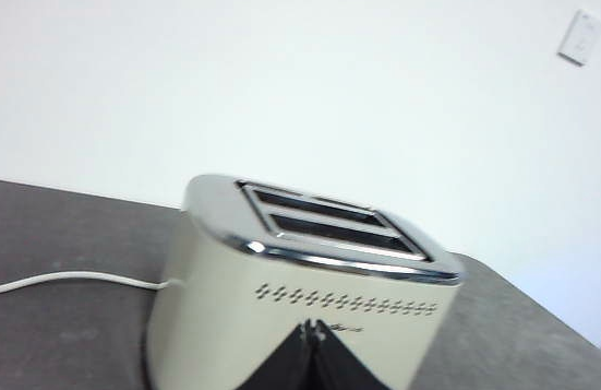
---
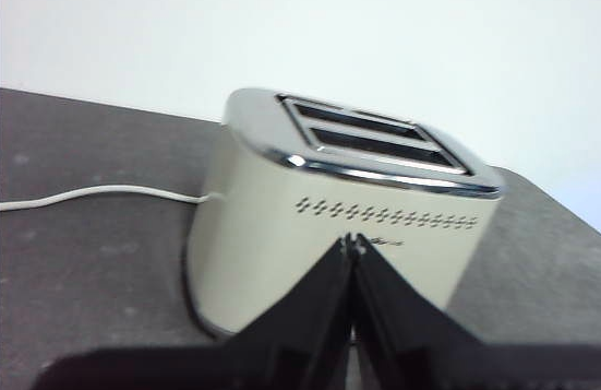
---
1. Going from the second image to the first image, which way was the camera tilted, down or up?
up
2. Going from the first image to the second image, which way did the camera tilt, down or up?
down
